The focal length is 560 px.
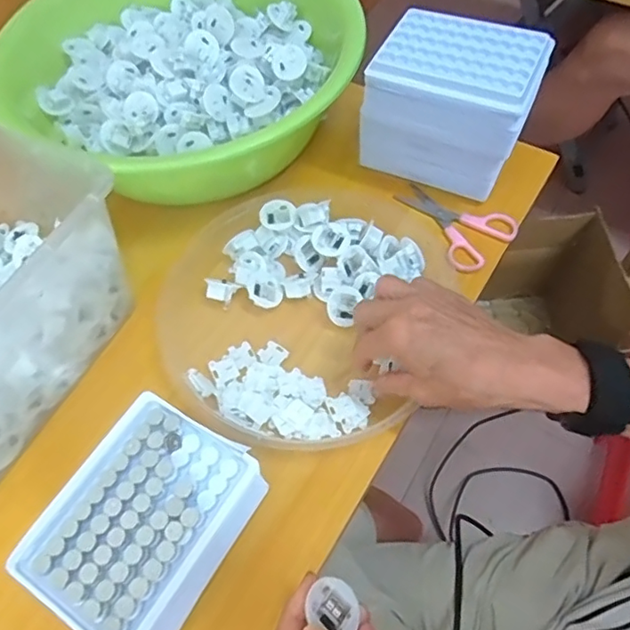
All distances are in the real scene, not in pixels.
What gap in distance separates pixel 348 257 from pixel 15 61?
36.2 cm

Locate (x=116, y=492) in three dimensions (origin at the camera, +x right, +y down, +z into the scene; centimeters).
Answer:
(-12.3, 11.0, 34.5)

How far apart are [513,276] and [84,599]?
87.9cm

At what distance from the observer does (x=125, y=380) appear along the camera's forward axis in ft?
1.657

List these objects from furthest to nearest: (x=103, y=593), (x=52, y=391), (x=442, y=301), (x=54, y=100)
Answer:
(x=54, y=100)
(x=52, y=391)
(x=442, y=301)
(x=103, y=593)

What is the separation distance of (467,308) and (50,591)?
303mm

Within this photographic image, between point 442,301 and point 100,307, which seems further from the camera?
point 100,307

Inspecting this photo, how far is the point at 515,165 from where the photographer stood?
590mm

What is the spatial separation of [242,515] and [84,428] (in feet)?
0.606

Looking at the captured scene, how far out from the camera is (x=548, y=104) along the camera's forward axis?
2.961 ft

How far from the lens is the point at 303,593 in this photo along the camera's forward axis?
1.001 ft

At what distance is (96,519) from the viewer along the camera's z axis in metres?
0.337

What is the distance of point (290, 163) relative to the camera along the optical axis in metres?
0.559

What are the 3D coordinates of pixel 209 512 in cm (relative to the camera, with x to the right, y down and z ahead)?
(-6.5, 12.1, 34.1)

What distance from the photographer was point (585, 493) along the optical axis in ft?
2.579

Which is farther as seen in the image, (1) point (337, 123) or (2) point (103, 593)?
(1) point (337, 123)

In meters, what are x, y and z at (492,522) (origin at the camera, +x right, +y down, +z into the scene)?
(0.267, 0.313, 0.839)

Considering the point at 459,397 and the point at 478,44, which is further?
the point at 478,44

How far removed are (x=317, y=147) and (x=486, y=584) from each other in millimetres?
428

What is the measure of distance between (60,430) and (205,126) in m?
0.291

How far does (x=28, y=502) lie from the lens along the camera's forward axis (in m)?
0.441

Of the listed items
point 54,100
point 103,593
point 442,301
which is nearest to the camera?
point 103,593

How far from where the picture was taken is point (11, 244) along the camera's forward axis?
47.7 centimetres
